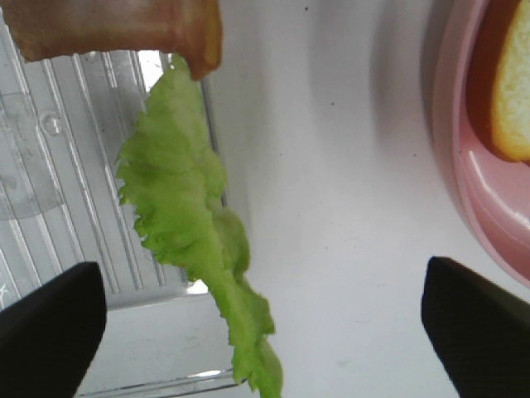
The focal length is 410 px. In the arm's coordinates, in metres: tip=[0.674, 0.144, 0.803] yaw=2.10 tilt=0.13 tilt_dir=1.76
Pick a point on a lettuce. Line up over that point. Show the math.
Lettuce: at (183, 215)
Where the gripper would land: (242, 188)
Error right in the image ≈ -0.025 m
Error up in the image ≈ -0.006 m
Image right, in the arm's axes = (cos(yaw), sin(yaw)) = (cos(2.10), sin(2.10)) = (-0.505, 0.863)
Image up, in the arm's axes = (-sin(yaw), cos(yaw)) = (-0.863, -0.505)
Move = error right × image right + error up × image up = -0.025 × (-0.505, 0.863) + (-0.006) × (-0.863, -0.505) = (0.018, -0.019) m
Target = tip + move = (0.674, 0.144) + (0.018, -0.019) = (0.692, 0.125) m
Length of the move = √(0.018² + (-0.019)²) = 0.026 m
Lined up to begin with (within 0.02 m)? 0.026 ≥ 0.02, so no
